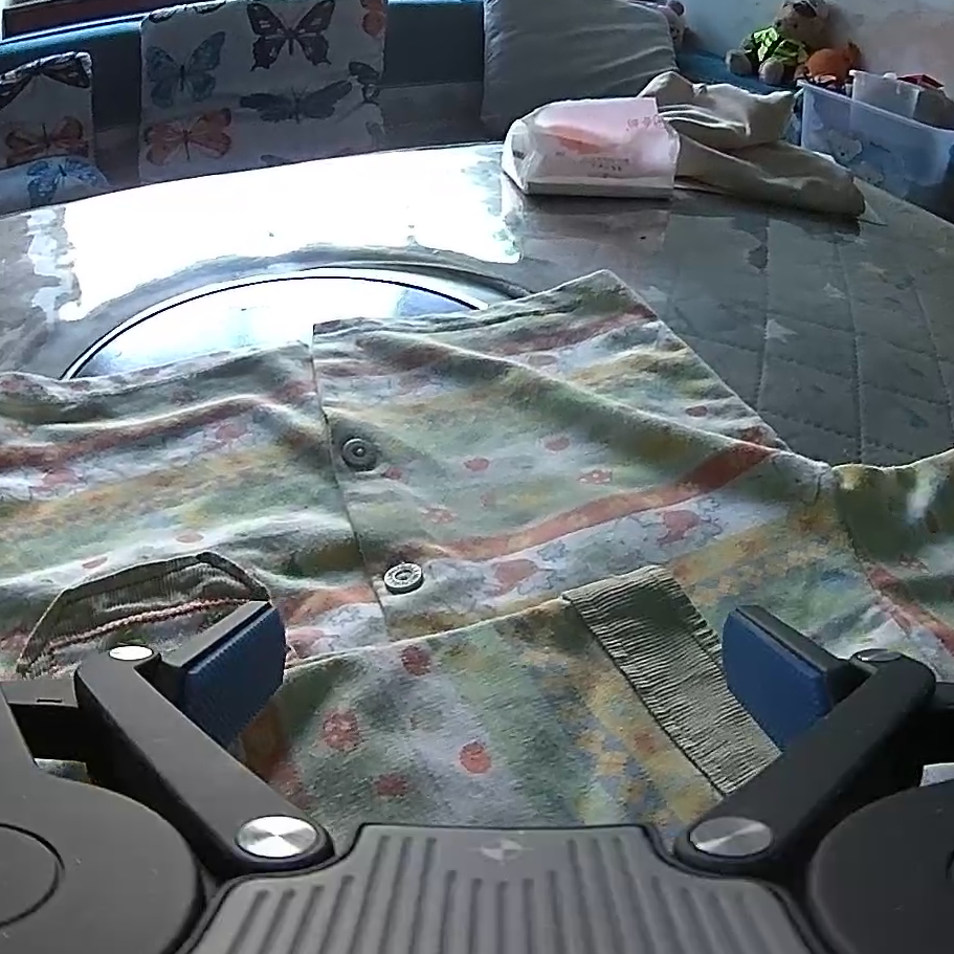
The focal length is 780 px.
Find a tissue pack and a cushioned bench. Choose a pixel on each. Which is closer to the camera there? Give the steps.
Tissue pack: at (596, 151), depth ~ 55.8 cm
Cushioned bench: at (91, 65), depth ~ 149.8 cm
Comparison: 55.8 < 149.8
Closer: tissue pack
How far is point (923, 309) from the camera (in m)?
0.457
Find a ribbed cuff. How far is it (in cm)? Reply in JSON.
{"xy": [659, 664], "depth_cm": 21.0}
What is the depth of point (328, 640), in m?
0.210
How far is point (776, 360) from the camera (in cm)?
38.0
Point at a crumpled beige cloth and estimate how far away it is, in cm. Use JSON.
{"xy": [753, 140], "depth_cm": 64.5}
